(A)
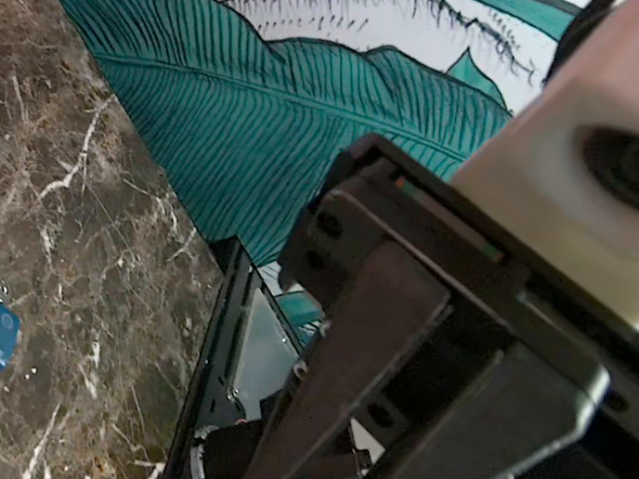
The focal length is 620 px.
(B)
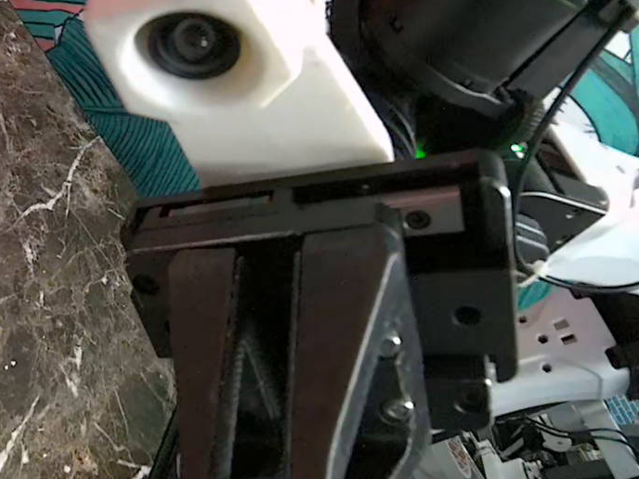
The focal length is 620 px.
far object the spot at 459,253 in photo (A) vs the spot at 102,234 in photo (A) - the spot at 102,234 in photo (A)
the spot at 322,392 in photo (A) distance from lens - 14 centimeters
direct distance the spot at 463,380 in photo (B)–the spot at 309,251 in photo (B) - 6 centimeters
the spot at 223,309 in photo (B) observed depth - 15 centimeters
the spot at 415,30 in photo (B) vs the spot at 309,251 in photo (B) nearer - the spot at 309,251 in photo (B)
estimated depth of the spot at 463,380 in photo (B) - 18 centimeters
